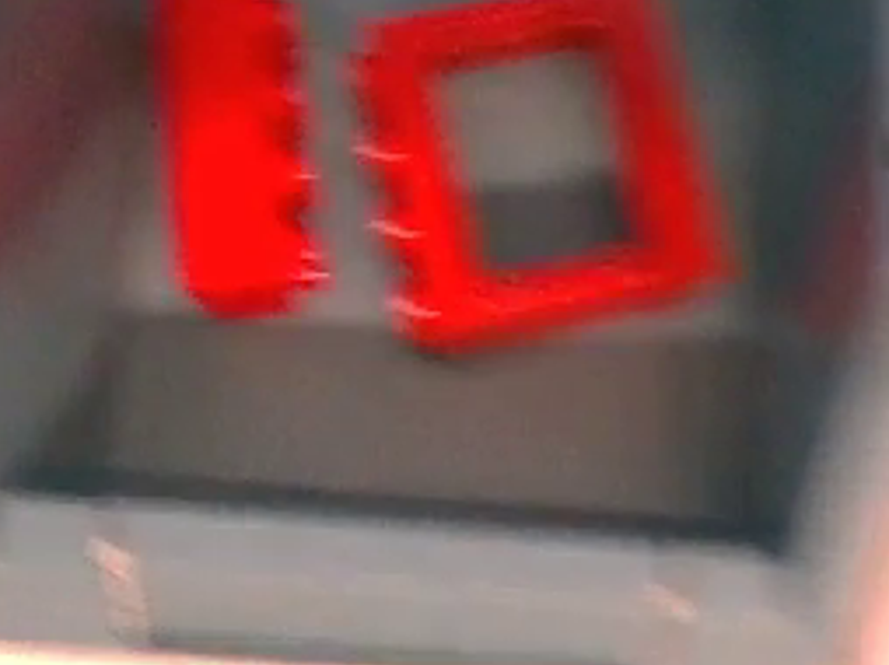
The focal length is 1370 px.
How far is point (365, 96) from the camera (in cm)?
27.2
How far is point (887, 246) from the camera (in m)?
0.186
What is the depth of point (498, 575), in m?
0.224
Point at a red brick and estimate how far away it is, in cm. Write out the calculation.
Pixel: (239, 148)
Edge pixels: (163, 152), (302, 135)
Span in pixels = sqrt((302 - 163)^2 + (152 - 135)^2) = 140 px
True span: about 2.7 cm
Distance = focal length * true span / span in pixels = 1370 * 2.7 / 140 = 26.4 cm
